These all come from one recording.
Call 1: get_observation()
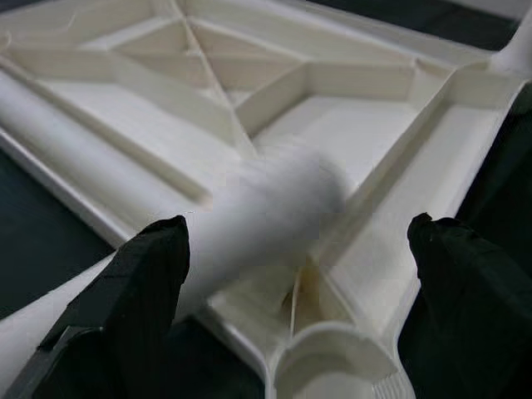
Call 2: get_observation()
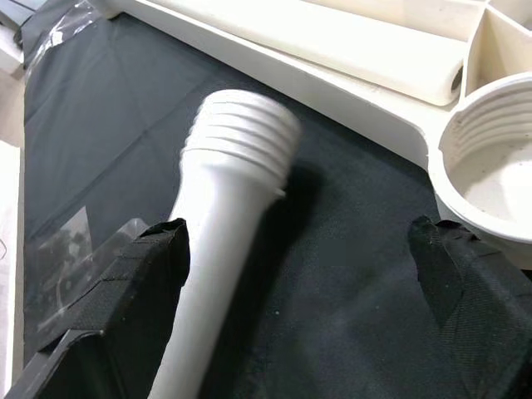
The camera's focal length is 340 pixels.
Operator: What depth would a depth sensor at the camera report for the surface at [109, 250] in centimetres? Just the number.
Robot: 22.0
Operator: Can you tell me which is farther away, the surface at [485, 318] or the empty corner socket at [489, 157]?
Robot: empty corner socket at [489, 157]
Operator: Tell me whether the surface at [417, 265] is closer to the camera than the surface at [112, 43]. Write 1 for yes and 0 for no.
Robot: 1
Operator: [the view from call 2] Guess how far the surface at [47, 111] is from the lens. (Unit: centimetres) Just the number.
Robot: 38.6
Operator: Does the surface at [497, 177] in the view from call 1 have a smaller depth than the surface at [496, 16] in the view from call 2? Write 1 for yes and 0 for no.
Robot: 0
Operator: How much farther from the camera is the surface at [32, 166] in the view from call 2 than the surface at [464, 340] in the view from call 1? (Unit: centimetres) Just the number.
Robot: 26.8
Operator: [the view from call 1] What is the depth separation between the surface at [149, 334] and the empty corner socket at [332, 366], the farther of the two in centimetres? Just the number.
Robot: 7.8
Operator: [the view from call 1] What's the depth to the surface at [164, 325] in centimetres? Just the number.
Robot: 8.0
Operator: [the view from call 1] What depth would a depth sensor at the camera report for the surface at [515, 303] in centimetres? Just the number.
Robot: 6.1
